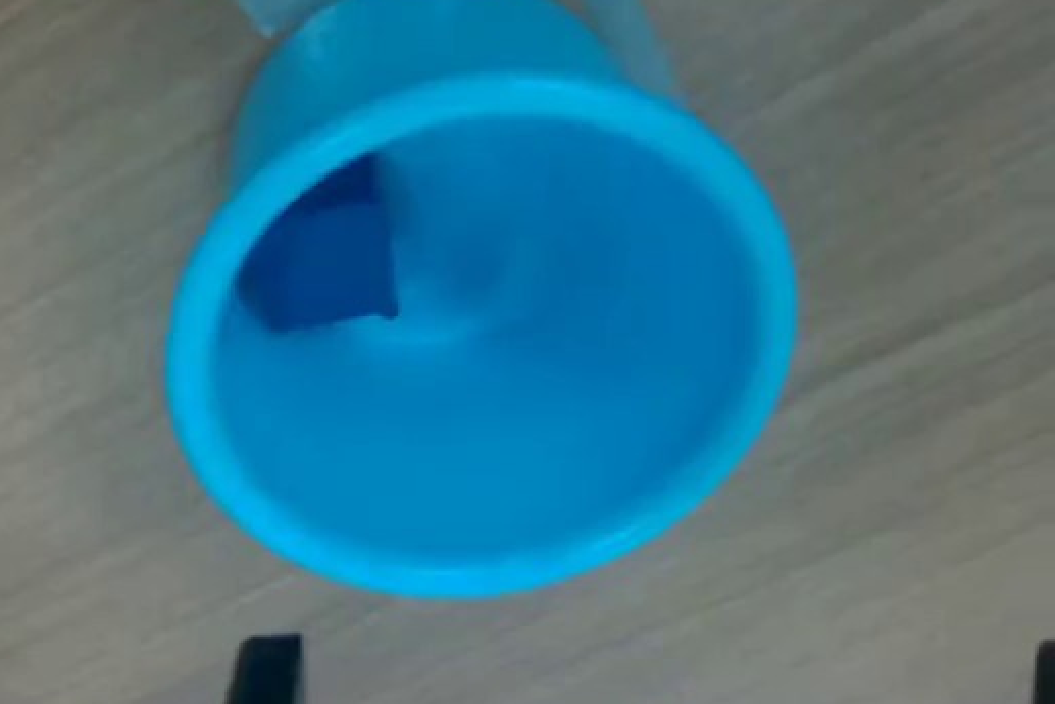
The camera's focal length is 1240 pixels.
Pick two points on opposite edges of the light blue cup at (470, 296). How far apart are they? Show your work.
Real size ≈ 9.5 cm
Edge pixels: (220, 210), (773, 401)
Apparent size = √((773 - 220)² + (401 - 210)²) = 585 px
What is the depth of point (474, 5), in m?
0.222
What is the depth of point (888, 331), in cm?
29.8
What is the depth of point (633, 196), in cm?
22.9
